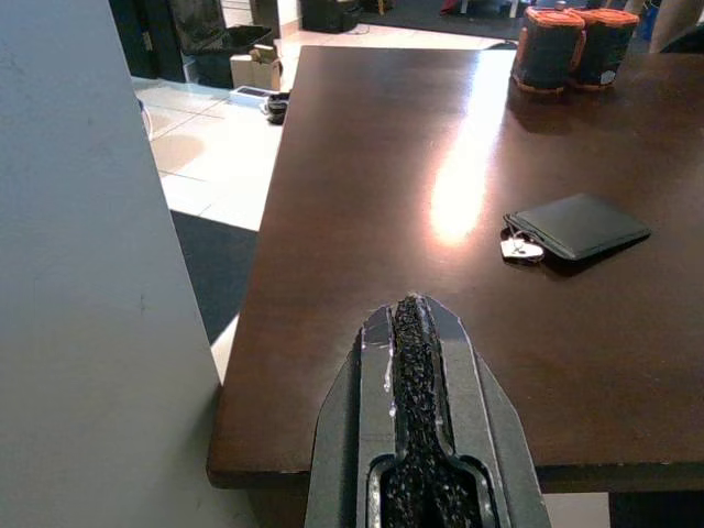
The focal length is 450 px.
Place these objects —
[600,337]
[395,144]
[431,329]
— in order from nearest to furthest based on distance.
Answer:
[431,329] → [600,337] → [395,144]

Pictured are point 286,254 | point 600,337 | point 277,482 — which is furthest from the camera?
point 286,254

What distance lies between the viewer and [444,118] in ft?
1.680

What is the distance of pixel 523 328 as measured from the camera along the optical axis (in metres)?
0.268

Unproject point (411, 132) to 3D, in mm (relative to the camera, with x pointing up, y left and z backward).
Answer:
(150, -65, -484)

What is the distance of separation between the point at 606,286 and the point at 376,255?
6.00 inches

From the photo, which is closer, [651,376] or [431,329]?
[431,329]

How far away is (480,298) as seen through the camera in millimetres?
287

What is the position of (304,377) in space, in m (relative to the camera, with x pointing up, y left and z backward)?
(-0.056, 0.025, -0.236)

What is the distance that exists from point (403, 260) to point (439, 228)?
0.051 meters

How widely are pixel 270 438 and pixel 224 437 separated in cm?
2.2

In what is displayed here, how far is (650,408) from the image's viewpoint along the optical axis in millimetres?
225

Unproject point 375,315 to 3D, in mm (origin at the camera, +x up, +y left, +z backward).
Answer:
(-10, -5, -99)

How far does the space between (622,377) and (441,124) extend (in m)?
0.344

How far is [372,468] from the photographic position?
0.206 ft

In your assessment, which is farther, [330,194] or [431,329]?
[330,194]

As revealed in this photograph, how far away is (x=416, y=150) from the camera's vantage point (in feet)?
1.482

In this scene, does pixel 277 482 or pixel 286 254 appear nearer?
pixel 277 482

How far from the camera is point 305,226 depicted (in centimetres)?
34.6

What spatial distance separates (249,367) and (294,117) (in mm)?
350

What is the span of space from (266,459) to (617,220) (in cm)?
30.9

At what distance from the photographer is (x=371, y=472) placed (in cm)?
6.2

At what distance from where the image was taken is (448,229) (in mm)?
344
